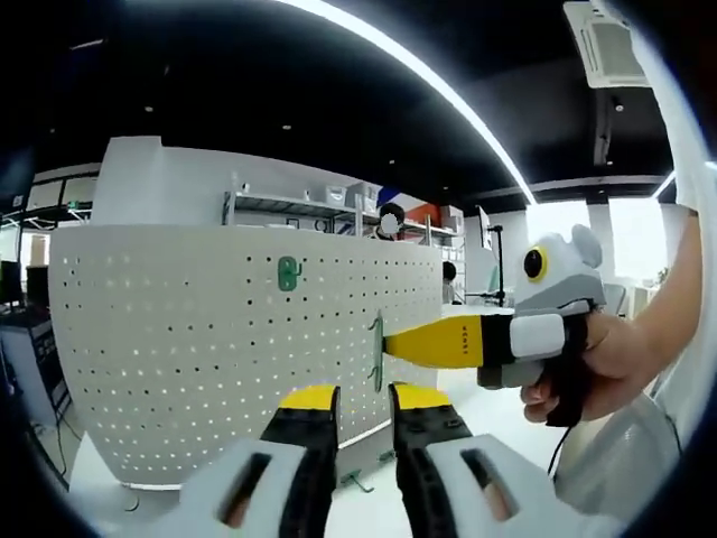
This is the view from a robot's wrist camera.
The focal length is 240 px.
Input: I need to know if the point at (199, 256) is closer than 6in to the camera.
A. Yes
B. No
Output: B.
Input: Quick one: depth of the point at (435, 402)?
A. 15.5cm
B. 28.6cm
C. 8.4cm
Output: C.
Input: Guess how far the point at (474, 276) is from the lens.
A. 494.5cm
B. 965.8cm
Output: A.
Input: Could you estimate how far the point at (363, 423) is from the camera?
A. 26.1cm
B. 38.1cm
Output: B.
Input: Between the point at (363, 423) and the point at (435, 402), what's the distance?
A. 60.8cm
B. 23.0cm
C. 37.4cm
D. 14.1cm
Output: C.
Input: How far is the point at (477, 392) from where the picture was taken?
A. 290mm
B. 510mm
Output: B.
